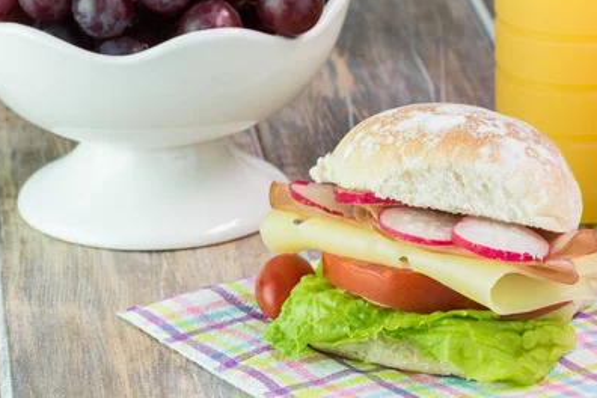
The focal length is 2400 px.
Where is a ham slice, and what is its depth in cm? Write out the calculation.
Location: (540, 270)
Edge pixels: (269, 201), (594, 252)
Size in the image = √((594 − 269)² + (252 − 201)²) = 329 px
Actual size ≈ 10.5 cm
Distance from the camera = focal length × actual size / size in the image = 2400 × 10.5 / 329 = 76.6 cm
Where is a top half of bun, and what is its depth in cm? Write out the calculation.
Location: (459, 166)
Edge pixels: (338, 145), (576, 187)
Size in the image = √((576 − 338)² + (187 − 145)²) = 242 px
Actual size ≈ 7.7 cm
Distance from the camera = focal length × actual size / size in the image = 2400 × 7.7 / 242 = 76.4 cm
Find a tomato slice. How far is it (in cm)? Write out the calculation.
Location: (394, 287)
Edge pixels: (321, 267), (484, 309)
Size in the image = √((484 − 321)² + (309 − 267)²) = 168 px
Actual size ≈ 5.3 cm
Distance from the camera = focal length × actual size / size in the image = 2400 × 5.3 / 168 = 75.7 cm
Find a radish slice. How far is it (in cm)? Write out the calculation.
Location: (499, 240)
Edge pixels: (454, 231), (549, 249)
Size in the image = √((549 − 454)² + (249 − 231)²) = 97 px
Actual size ≈ 3.0 cm
Distance from the camera = focal length × actual size / size in the image = 2400 × 3.0 / 97 = 74.2 cm
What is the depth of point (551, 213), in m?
0.756
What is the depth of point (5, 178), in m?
0.919
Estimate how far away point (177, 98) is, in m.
0.821
